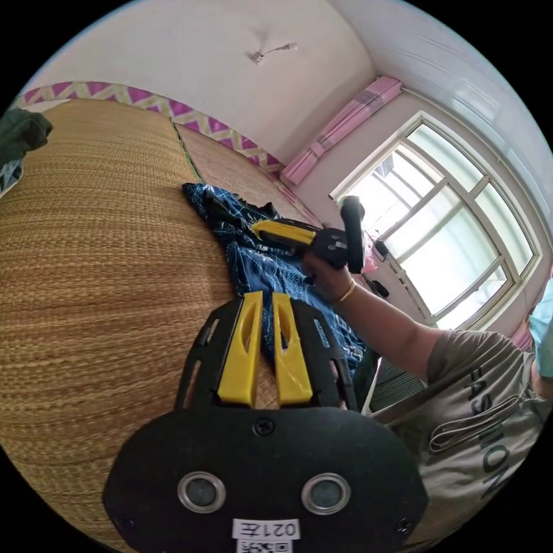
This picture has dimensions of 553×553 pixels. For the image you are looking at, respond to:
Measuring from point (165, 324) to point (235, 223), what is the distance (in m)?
0.272

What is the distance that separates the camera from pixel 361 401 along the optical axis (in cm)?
35.0

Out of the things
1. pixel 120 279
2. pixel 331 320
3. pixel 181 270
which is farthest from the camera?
pixel 331 320

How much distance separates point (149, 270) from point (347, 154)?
2.361m

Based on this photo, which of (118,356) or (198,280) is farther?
(198,280)

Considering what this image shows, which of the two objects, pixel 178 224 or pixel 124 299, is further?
pixel 178 224

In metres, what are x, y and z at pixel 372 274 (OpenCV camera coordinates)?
(1.000, -0.035, 1.685)

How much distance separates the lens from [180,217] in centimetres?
31.1

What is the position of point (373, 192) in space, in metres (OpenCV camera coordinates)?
(1.118, -0.985, 1.759)

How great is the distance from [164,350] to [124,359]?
45 millimetres

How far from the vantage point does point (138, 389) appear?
107mm

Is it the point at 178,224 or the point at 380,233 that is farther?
the point at 380,233

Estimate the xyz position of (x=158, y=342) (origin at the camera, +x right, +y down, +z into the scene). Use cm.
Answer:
(-12.5, 6.7, 15.2)

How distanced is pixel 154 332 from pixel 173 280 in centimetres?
8.1

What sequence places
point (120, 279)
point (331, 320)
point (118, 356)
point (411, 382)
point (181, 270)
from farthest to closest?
point (411, 382), point (331, 320), point (181, 270), point (120, 279), point (118, 356)

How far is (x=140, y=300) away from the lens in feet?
0.541

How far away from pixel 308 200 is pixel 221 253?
2.004 metres

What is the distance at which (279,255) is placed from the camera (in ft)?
1.703

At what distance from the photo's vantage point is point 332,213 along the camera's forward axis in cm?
191.8

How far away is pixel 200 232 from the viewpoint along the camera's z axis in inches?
12.90

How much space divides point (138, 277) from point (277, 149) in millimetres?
2350

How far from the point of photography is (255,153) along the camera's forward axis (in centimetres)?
181.4

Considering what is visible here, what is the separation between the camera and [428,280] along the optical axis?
4.972 feet
